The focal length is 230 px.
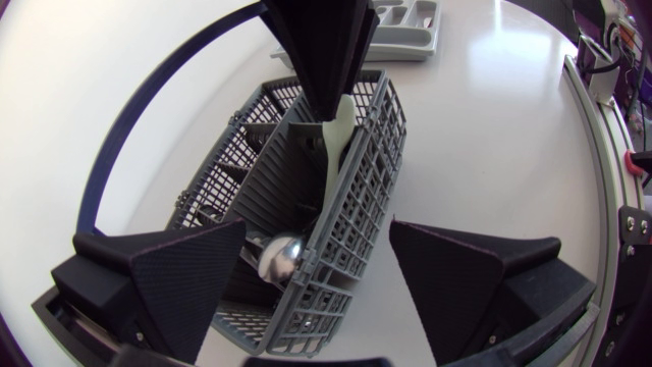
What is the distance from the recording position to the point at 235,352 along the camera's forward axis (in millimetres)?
193

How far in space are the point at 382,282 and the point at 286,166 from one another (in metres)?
0.139

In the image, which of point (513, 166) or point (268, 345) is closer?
point (268, 345)

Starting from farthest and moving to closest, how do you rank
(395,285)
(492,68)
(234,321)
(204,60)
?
(204,60) → (492,68) → (395,285) → (234,321)

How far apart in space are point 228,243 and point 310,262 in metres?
0.043

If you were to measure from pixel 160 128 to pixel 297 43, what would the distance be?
63.2 centimetres

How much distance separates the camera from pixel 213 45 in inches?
24.71

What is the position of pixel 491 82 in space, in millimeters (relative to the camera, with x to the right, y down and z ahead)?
(264, -127, 258)

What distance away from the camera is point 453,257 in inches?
2.38

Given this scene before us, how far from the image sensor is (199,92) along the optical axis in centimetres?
62.9

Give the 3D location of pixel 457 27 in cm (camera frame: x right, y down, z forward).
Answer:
(31.1, -30.6, 36.9)

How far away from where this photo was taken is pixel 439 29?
0.387 meters

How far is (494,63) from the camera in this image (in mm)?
274

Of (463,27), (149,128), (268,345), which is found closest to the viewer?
(268,345)

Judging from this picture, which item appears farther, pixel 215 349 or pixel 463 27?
pixel 463 27

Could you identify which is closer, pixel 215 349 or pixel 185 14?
pixel 215 349

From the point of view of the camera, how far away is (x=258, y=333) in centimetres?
11.2

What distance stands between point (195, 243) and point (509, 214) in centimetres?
25.2

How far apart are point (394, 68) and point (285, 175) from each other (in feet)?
0.957

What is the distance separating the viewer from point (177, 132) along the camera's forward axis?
59.3cm

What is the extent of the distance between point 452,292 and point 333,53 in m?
0.105

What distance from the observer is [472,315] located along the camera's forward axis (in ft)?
0.151

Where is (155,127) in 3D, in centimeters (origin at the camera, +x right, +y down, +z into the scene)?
(-45.6, -10.8, 53.3)
